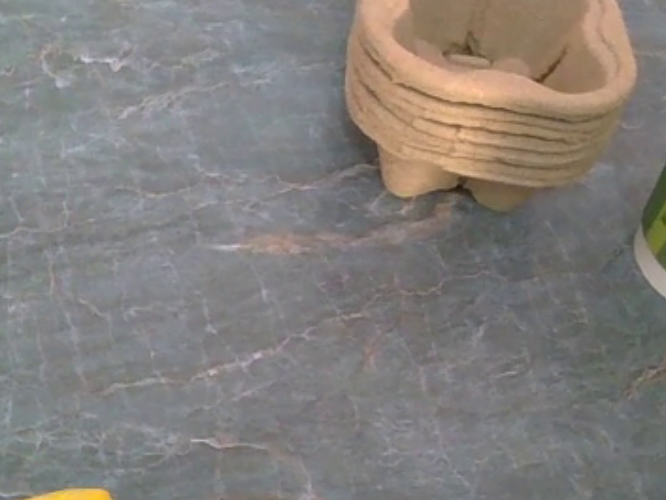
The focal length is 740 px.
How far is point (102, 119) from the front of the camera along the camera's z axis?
12.70 inches

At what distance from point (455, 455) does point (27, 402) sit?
13.8 cm

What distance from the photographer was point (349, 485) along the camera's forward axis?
0.235 m

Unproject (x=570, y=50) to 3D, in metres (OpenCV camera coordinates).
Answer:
(0.094, -0.079, 0.287)

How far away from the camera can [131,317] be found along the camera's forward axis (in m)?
0.264

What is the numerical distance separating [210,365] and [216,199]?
0.076 metres

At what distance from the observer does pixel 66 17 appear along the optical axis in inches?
14.29

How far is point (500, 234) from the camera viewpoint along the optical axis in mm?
312

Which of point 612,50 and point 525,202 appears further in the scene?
point 525,202

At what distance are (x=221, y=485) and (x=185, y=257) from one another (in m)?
0.089

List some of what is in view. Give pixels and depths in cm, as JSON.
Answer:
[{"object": "grey table", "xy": [91, 231], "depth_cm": 28.5}]

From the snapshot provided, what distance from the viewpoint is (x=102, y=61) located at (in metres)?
0.347

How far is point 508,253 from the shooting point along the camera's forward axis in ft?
1.002

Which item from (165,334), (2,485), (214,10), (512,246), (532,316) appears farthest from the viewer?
(214,10)

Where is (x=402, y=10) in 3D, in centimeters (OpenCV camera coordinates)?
(2.6, -8.8, 27.2)

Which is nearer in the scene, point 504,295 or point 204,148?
point 504,295

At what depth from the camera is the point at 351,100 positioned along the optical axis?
11.10 inches

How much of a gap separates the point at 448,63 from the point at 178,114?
0.120 metres
